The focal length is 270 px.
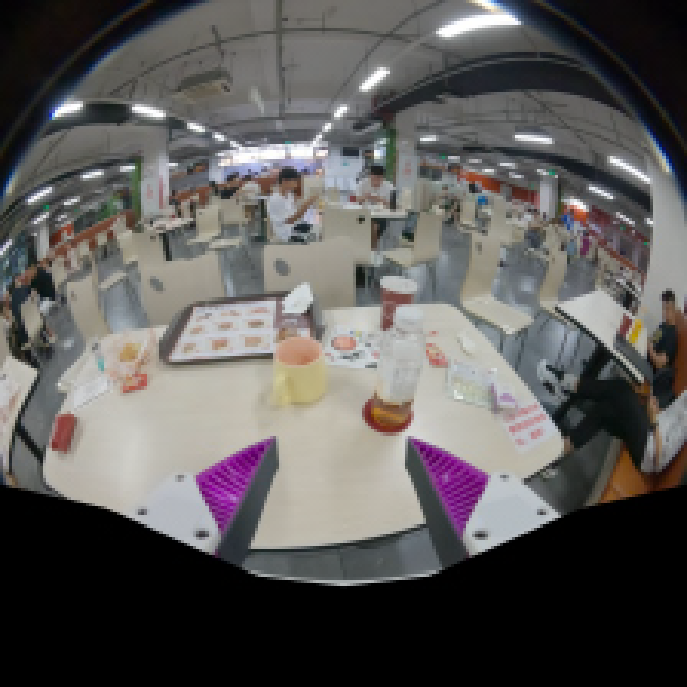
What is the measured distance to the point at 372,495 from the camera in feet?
1.104

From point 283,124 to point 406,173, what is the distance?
3.769m

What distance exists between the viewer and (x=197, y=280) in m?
0.867

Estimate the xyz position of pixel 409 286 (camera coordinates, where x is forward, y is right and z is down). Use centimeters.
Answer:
(62.1, 15.7, -13.4)

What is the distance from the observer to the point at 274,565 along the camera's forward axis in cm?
74.8

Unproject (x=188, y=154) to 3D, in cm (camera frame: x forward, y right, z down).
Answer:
(521.9, -449.6, -543.6)

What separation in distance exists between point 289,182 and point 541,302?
2493 millimetres

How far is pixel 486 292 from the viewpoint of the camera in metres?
1.634

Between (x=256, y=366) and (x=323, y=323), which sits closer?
(x=256, y=366)

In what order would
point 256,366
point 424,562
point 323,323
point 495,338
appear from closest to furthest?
1. point 256,366
2. point 323,323
3. point 424,562
4. point 495,338

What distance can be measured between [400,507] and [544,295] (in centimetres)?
209.4

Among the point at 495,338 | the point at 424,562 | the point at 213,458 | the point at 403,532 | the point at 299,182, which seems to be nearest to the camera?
the point at 403,532

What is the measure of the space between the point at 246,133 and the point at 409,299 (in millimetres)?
8261

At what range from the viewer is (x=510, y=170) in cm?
568.3

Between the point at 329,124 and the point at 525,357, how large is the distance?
7597 mm

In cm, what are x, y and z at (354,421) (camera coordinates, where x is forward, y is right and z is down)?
(44.8, 1.8, 13.6)

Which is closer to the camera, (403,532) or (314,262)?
(403,532)

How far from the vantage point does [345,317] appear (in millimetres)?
728

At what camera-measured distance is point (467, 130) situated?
4.900 meters

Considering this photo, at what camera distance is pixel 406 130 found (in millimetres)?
5410

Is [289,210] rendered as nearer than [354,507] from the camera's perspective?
No

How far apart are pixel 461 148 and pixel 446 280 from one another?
258.33 inches

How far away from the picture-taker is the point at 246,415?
1.470 ft
